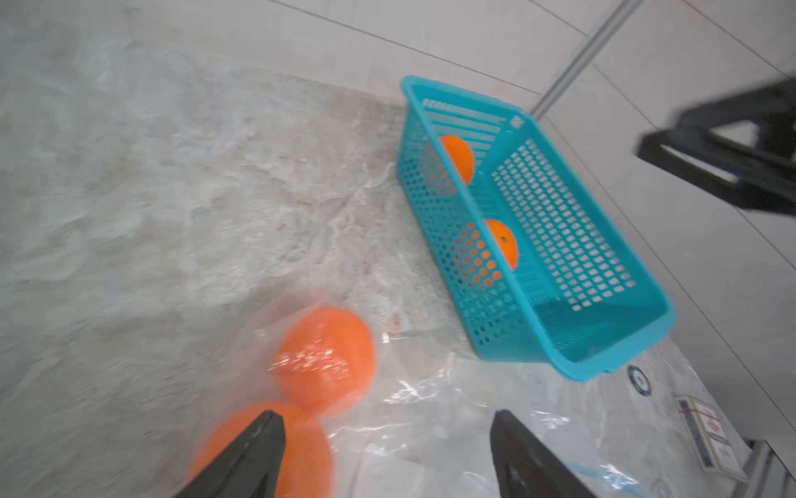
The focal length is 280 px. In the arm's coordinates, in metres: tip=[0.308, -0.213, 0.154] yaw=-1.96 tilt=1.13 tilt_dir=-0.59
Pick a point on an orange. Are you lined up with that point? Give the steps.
Orange: at (324, 365)
Going straight down, the gripper lands at: (307, 449)
Gap right in the picture: about -0.004 m
Gap up in the picture: about 0.043 m
Picture right, in the arm's axes = (cos(yaw), sin(yaw)) = (cos(-1.96), sin(-1.96)) = (-0.379, -0.925)
Picture up, in the arm's axes = (-sin(yaw), cos(yaw)) = (0.925, -0.379)
Move = gap right * picture right + gap up * picture up = -0.004 * (-0.379, -0.925) + 0.043 * (0.925, -0.379) = (0.041, -0.013) m
Goal = tip + move = (0.308, -0.213) + (0.041, -0.013) = (0.349, -0.226) m
Length of the move = sqrt(0.041^2 + (-0.013)^2) = 0.043 m
Lined up (within 0.02 m)? 0.043 >= 0.02, so no
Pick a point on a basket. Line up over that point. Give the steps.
Basket: at (578, 310)
Going straight down, the gripper lands at: (307, 449)
Gap right in the picture: about 0.355 m
Gap up in the picture: about 0.163 m
Picture right, in the arm's axes = (cos(yaw), sin(yaw)) = (cos(-1.96), sin(-1.96)) = (-0.379, -0.925)
Picture up, in the arm's axes = (-sin(yaw), cos(yaw)) = (0.925, -0.379)
Move = gap right * picture right + gap up * picture up = 0.355 * (-0.379, -0.925) + 0.163 * (0.925, -0.379) = (0.016, -0.390) m
Goal = tip + move = (0.308, -0.213) + (0.016, -0.390) = (0.324, -0.603) m
Length of the move = sqrt(0.016^2 + (-0.390)^2) = 0.390 m
Lined up already (within 0.02 m)? 0.390 >= 0.02, so no
